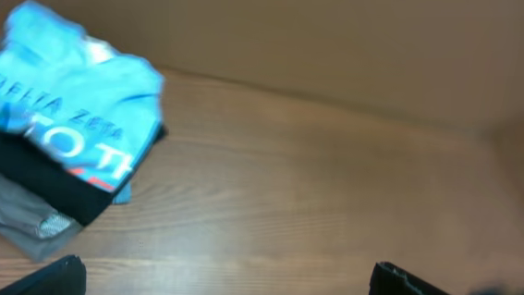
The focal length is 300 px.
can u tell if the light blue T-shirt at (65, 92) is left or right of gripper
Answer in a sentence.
The side of the gripper that the light blue T-shirt at (65, 92) is on is the left.
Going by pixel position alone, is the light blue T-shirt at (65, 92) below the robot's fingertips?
No.
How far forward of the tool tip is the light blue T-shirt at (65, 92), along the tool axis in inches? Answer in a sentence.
The along-axis distance from the fingertips to the light blue T-shirt at (65, 92) works out to 10.6 inches.
